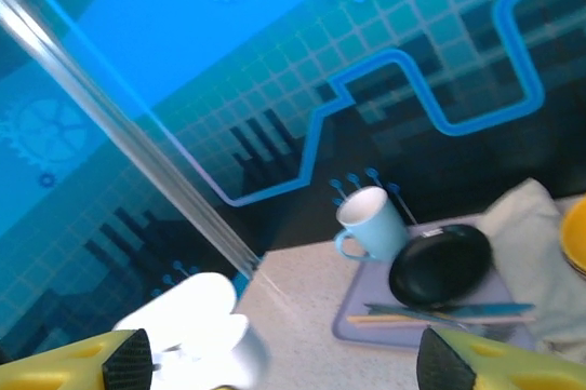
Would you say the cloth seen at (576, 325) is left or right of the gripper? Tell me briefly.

Hmm, right.

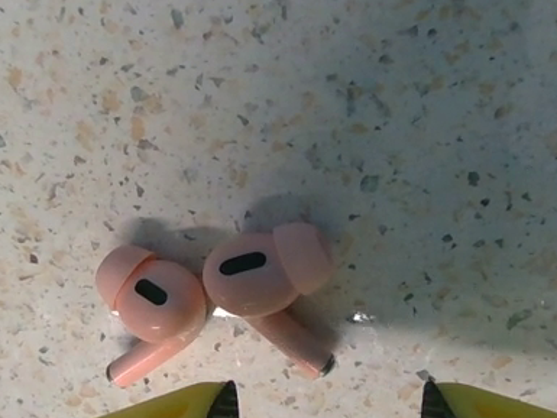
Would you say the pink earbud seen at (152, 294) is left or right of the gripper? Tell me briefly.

Hmm, left.

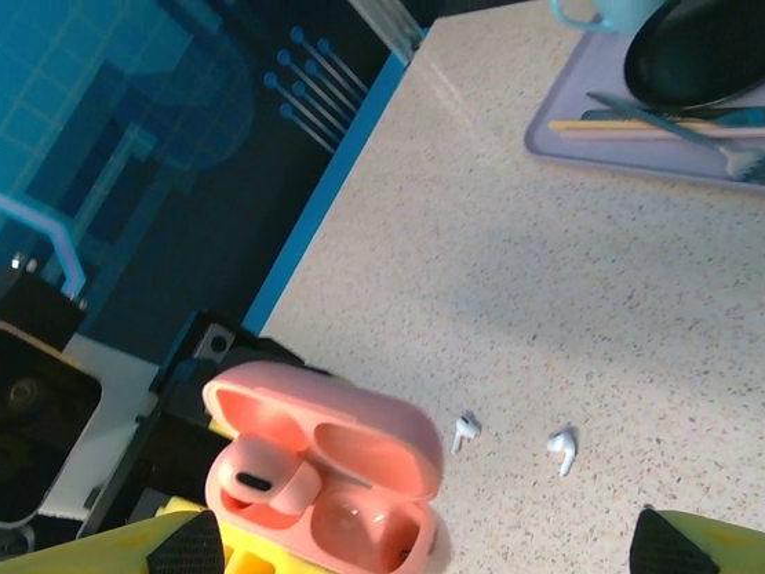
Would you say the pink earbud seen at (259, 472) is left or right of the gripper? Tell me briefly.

Hmm, left.

